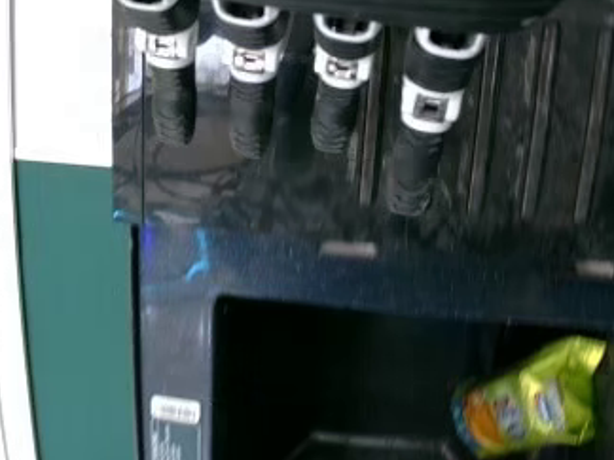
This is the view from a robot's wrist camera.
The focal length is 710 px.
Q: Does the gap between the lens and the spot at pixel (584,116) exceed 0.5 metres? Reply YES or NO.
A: NO
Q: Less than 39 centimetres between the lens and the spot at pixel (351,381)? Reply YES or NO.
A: NO
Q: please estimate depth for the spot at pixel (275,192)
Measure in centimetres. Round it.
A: About 24 centimetres
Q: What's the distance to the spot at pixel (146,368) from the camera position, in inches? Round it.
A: About 12 inches
